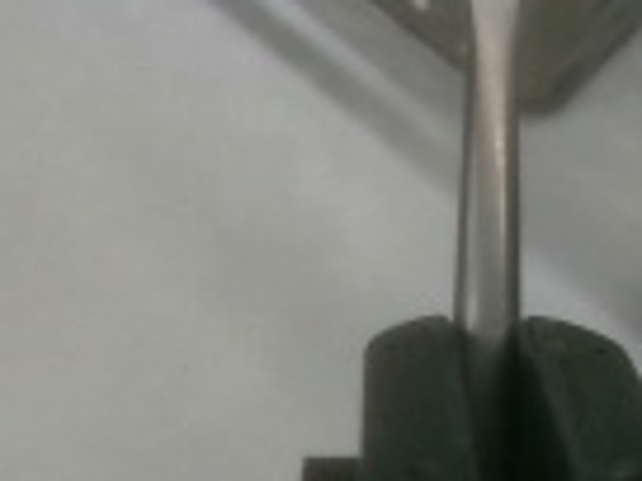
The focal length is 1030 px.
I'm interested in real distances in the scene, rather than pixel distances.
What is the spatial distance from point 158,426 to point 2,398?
3.4 centimetres

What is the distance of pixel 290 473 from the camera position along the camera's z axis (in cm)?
20.4

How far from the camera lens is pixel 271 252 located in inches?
8.86

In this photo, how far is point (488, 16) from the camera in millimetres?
90

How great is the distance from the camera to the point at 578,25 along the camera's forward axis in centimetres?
20.3

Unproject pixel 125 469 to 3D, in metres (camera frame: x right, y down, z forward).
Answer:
(-0.040, 0.047, 0.210)

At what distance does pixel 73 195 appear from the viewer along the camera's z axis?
23.7 centimetres

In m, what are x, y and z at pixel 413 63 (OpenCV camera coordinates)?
(0.022, -0.040, 0.240)

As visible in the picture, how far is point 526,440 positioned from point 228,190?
15.3cm

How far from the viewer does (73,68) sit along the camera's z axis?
25.1 cm

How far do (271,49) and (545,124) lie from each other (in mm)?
66

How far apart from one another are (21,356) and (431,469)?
0.540 ft

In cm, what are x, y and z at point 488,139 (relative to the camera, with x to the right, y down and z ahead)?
(1.5, -0.9, 9.0)

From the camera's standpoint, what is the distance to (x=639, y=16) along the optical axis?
22.5cm

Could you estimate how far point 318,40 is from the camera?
0.24m

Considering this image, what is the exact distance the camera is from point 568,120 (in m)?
0.23

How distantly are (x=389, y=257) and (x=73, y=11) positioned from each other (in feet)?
0.33
